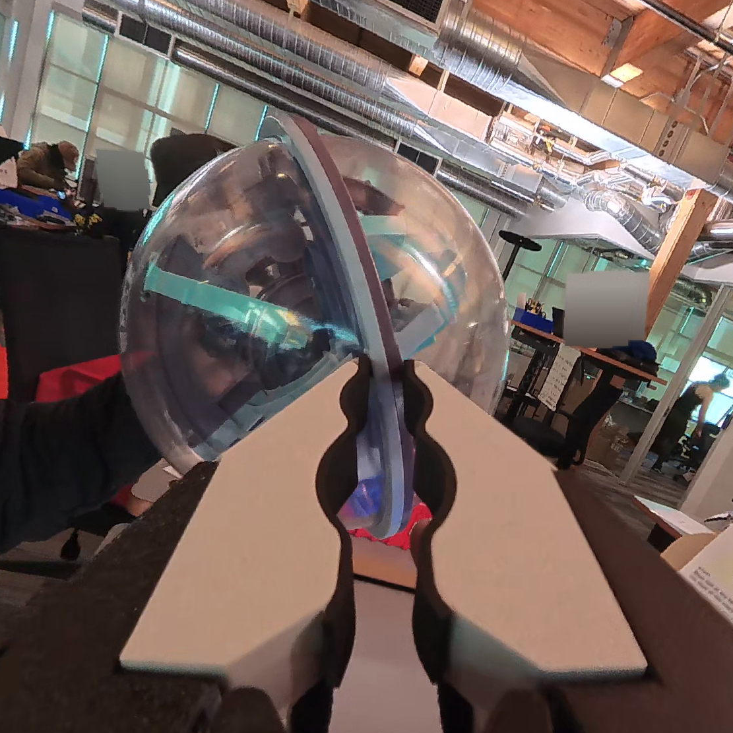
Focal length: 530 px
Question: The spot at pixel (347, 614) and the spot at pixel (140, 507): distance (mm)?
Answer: 872 millimeters

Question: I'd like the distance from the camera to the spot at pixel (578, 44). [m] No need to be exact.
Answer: 4.09 meters

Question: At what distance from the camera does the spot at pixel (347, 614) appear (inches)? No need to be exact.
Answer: 3 inches

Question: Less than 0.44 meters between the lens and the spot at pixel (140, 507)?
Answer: no

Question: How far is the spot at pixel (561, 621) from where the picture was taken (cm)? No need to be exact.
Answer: 6 centimeters

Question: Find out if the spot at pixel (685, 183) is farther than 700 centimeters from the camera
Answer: no

